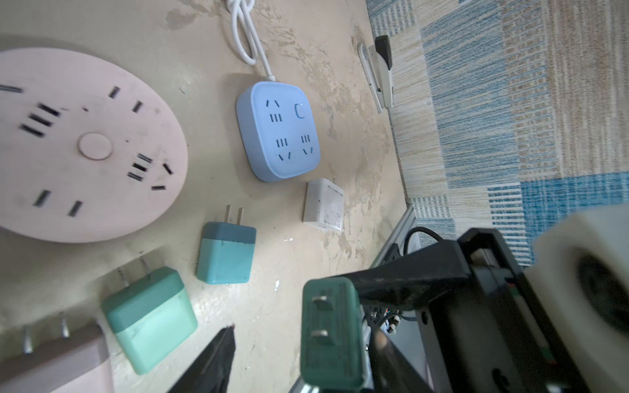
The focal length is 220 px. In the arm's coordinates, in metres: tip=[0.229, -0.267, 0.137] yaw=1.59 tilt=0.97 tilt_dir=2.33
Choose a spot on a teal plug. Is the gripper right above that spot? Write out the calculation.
Teal plug: at (228, 240)
Where the gripper would land: (183, 271)
Gap right in the picture ≈ 0.023 m
Gap up in the picture ≈ 0.023 m
Picture right, in the arm's axes = (cos(yaw), sin(yaw)) = (cos(1.59), sin(1.59)) = (-0.019, 1.000)
Picture up, in the arm's axes = (-sin(yaw), cos(yaw)) = (-1.000, -0.019)
Move = gap right * picture right + gap up * picture up = 0.023 * (-0.019, 1.000) + 0.023 * (-1.000, -0.019) = (-0.023, 0.023) m
Target = tip + move = (0.229, -0.267) + (-0.023, 0.023) = (0.206, -0.244) m
Length of the move = sqrt((-0.023)^2 + 0.023^2) = 0.033 m
Lined up (within 0.02 m)? 0.033 >= 0.02, so no
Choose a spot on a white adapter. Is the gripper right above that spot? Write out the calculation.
White adapter: at (324, 194)
Where the gripper would land: (183, 271)
Gap right in the picture ≈ 0.156 m
Gap up in the picture ≈ 0.069 m
Picture right, in the arm's axes = (cos(yaw), sin(yaw)) = (cos(1.59), sin(1.59)) = (-0.019, 1.000)
Picture up, in the arm's axes = (-sin(yaw), cos(yaw)) = (-1.000, -0.019)
Move = gap right * picture right + gap up * picture up = 0.156 * (-0.019, 1.000) + 0.069 * (-1.000, -0.019) = (-0.072, 0.155) m
Target = tip + move = (0.229, -0.267) + (-0.072, 0.155) = (0.157, -0.112) m
Length of the move = sqrt((-0.072)^2 + 0.155^2) = 0.171 m
Lined up (within 0.02 m)? 0.171 >= 0.02, so no
